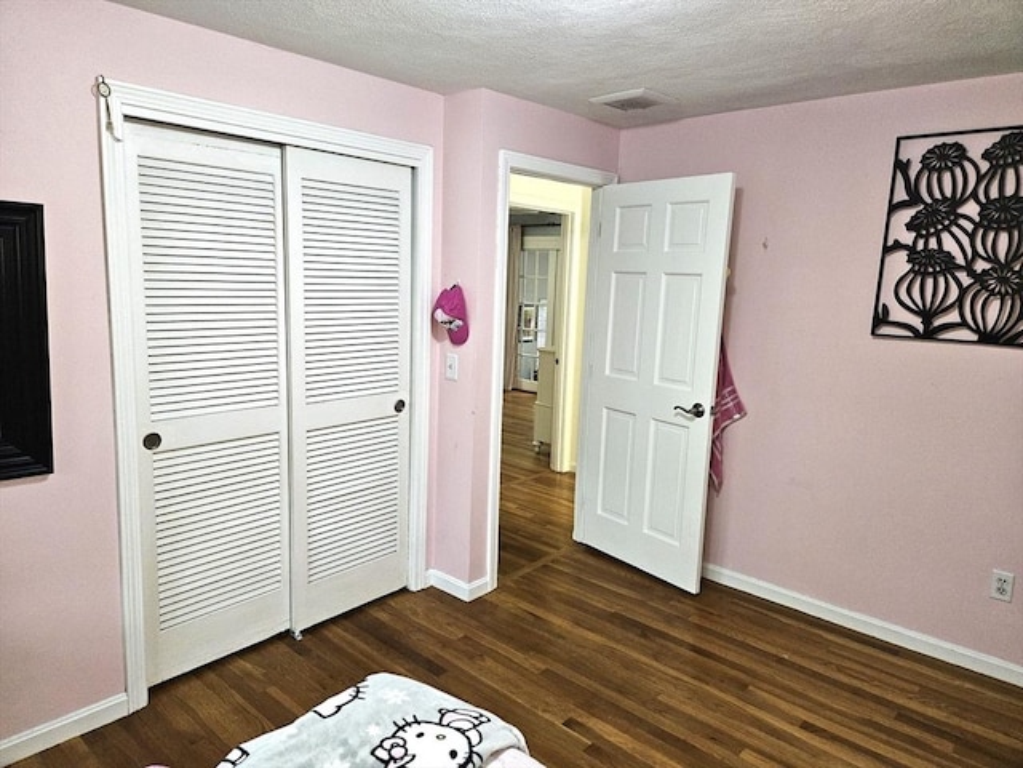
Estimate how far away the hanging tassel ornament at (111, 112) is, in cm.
205.8
